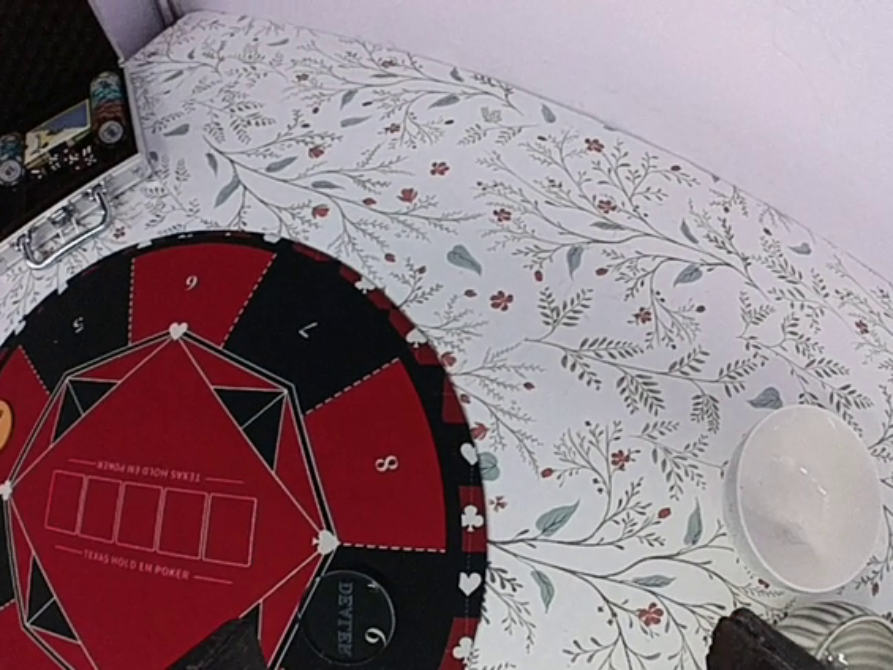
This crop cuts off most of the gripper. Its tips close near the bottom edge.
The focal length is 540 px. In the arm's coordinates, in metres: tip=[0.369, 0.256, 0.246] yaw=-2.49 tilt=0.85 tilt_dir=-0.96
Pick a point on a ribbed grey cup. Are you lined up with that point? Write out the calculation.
Ribbed grey cup: pixel (846, 636)
Spot straight below the gripper: (469, 611)
Error right in the picture ≈ 0.219 m
Error up in the picture ≈ -0.039 m
Picture right, in the arm's axes = (cos(yaw), sin(yaw)) = (cos(-2.49), sin(-2.49)) = (-0.795, -0.606)
Picture up, in the arm's axes = (-sin(yaw), cos(yaw)) = (0.606, -0.795)
Move = error right * picture right + error up * picture up = 0.219 * (-0.795, -0.606) + (-0.039) * (0.606, -0.795) = (-0.198, -0.102) m
Goal = tip + move = (0.369, 0.256) + (-0.198, -0.102) = (0.171, 0.154) m
Length of the move = sqrt((-0.198)^2 + (-0.102)^2) = 0.223 m
Lined up (within 0.02 m)? 0.223 >= 0.02, so no
